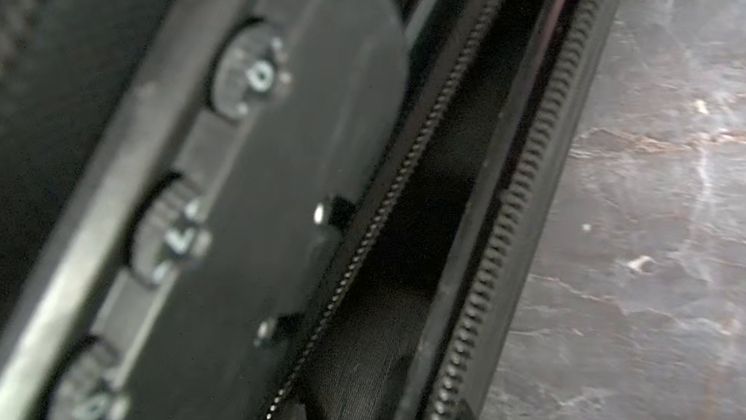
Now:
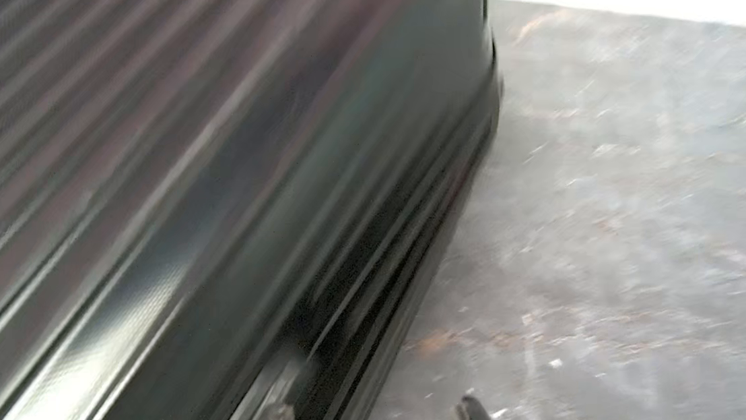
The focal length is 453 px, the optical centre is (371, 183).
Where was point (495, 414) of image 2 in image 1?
[629, 264]
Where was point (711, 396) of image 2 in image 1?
out of view
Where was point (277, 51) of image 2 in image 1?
out of view
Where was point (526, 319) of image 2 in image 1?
[702, 107]
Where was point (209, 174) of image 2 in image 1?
out of view
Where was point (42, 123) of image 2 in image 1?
out of view
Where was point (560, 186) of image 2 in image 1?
out of view
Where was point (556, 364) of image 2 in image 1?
out of view
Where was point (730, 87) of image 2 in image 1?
out of view
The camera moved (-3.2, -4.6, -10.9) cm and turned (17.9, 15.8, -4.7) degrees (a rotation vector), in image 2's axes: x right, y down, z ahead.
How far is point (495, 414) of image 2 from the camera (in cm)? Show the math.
Same point in image 1: (629, 264)
Lens distortion: small, but non-square pixels can throw off triangulation
Estimated depth: about 27.3 cm
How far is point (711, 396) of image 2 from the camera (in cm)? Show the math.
Same point in image 1: out of view, so can't triangulate
Estimated depth: about 26.9 cm
